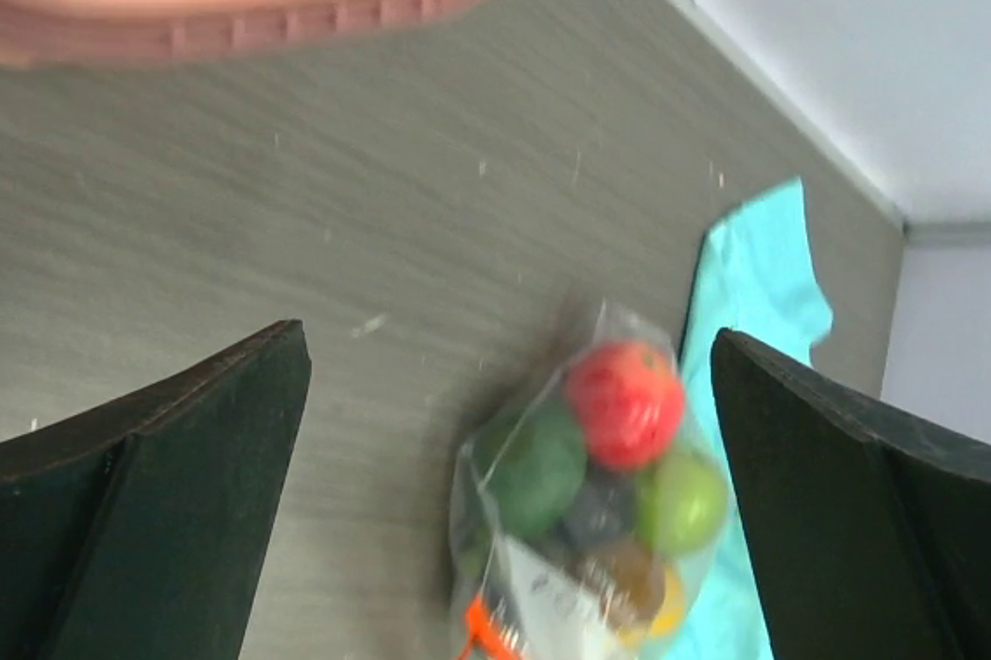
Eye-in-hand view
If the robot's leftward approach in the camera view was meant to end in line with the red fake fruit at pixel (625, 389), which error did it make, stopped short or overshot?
overshot
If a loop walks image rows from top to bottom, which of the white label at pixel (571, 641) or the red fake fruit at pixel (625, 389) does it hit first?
the red fake fruit
